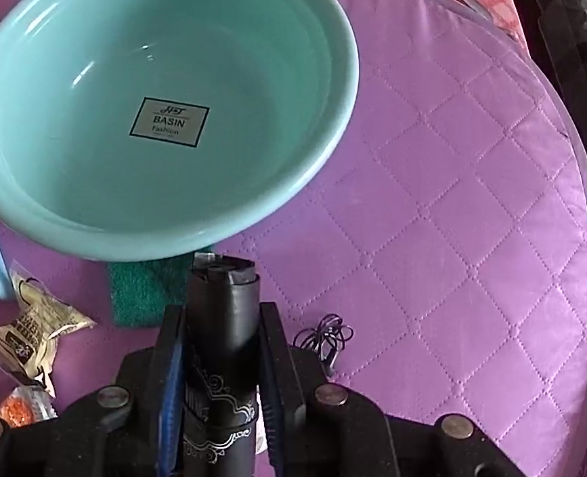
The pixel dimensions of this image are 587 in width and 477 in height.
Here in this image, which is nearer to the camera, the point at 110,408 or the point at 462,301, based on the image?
the point at 110,408

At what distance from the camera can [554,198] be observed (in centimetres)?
31.4

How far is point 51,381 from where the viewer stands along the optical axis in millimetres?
250

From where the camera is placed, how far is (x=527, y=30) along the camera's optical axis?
942mm

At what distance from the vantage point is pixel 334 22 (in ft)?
0.814

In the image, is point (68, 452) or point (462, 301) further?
point (462, 301)

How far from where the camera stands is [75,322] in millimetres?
247

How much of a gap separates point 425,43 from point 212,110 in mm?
219

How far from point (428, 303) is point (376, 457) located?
9.16 inches

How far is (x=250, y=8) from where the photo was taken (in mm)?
297

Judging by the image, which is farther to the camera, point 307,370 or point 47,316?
point 47,316

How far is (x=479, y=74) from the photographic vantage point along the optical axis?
352mm

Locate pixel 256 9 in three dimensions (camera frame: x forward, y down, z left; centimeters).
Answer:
(29.5, -18.1, 2.4)

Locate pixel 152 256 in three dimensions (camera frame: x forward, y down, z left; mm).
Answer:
(195, 9, 68)

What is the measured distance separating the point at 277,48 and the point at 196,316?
26.2 centimetres

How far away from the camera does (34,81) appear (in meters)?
0.270

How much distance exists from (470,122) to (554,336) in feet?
0.632

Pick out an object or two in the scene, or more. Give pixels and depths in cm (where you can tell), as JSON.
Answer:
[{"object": "black tube", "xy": [222, 390], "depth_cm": 10.3}, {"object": "green cloth", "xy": [141, 292], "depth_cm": 27.1}, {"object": "teal basin", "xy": [317, 146], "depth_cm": 21.6}, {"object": "black cord", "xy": [327, 339]}, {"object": "snack packet", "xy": [32, 329], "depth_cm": 23.8}, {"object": "purple quilt", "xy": [466, 255], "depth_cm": 29.7}]
